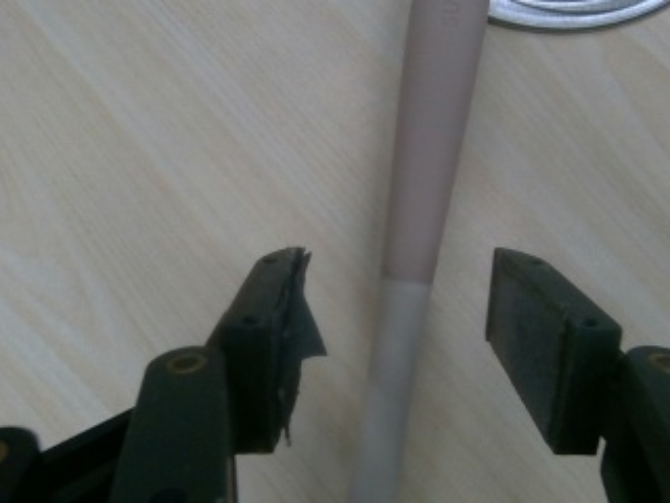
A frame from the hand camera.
viewer distance to the spot at <160, 378> = 2.5 in
extra camera distance the spot at <430, 227> compared to the spot at <57, 462> = 2.6 in
est. distance the spot at <346, 363> to the spot at <160, 378> = 3.4 in
depth of the spot at <346, 363> = 5.7 in
